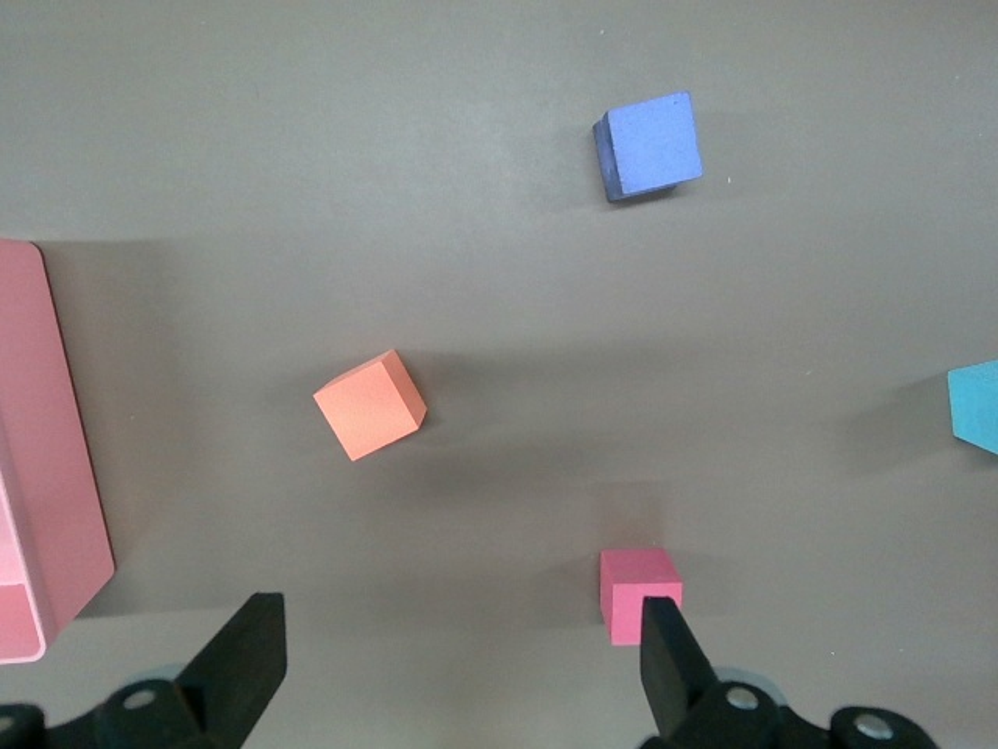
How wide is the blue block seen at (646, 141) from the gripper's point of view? It's about 72 millimetres across.
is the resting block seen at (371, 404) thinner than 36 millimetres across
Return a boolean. false
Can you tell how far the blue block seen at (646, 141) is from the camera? It's 424 millimetres away.
